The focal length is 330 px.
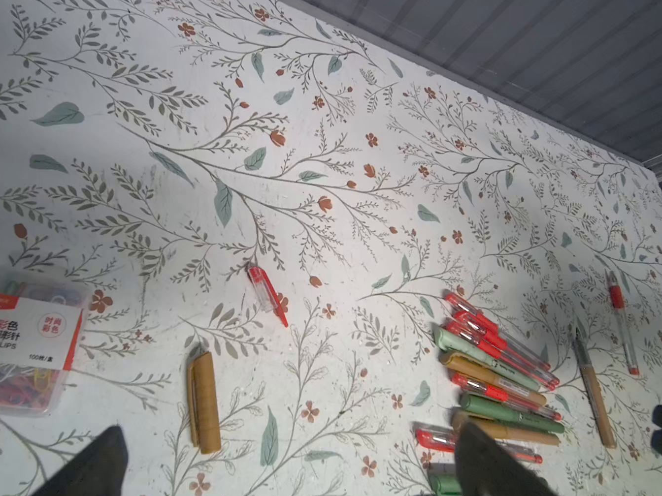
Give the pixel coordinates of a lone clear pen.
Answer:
[623,326]

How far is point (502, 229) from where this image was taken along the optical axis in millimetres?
449

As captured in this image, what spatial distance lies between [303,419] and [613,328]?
0.474 meters

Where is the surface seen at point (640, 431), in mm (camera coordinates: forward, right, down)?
(454, 371, 210)

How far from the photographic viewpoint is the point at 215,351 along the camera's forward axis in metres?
0.226

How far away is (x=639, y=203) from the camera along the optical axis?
2.250ft

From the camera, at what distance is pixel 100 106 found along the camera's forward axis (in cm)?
23.6

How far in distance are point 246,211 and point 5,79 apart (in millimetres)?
190

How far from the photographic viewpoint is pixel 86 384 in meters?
0.182

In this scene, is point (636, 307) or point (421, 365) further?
point (636, 307)

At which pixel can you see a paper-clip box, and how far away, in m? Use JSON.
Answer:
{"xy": [15, 342], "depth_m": 0.151}

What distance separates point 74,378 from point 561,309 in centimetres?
51.8

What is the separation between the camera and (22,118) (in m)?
0.206

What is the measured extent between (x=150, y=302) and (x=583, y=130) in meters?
0.817

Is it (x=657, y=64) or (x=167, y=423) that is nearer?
(x=167, y=423)

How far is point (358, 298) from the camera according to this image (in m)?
0.303

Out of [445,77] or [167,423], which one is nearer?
[167,423]

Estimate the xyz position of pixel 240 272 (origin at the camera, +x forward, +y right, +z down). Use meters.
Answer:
(0.254, -0.073, 0.019)

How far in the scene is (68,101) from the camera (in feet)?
0.740
